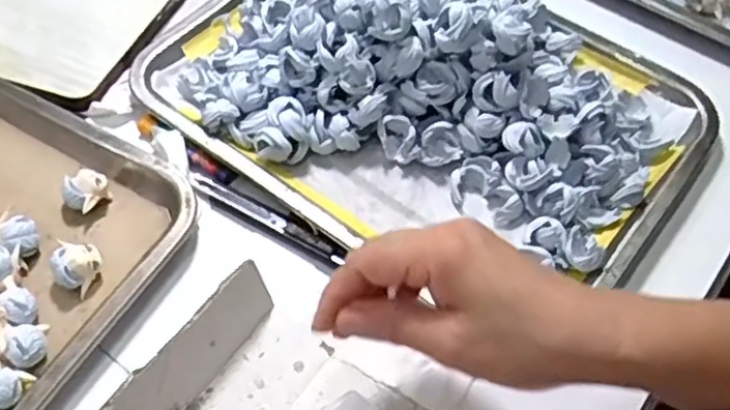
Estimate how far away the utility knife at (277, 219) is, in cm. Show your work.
Edge pixels: (191, 181), (344, 258)
Real size across the line of sight ≈ 10.7 cm
Size in the image = √((344 - 191)² + (258 - 181)²) = 171 px
Focal length ≈ 710 px
Depth = focal length × real size / size in the image = 710 × 10.7 / 171 = 44.4 cm
